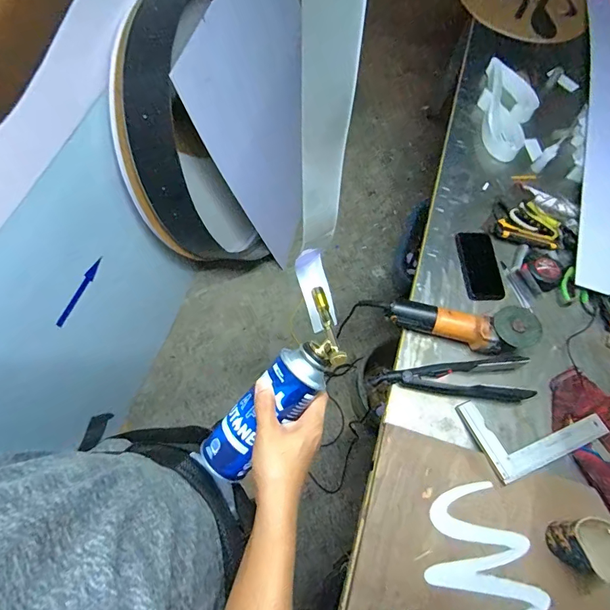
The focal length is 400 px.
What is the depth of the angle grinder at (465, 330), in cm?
80.4
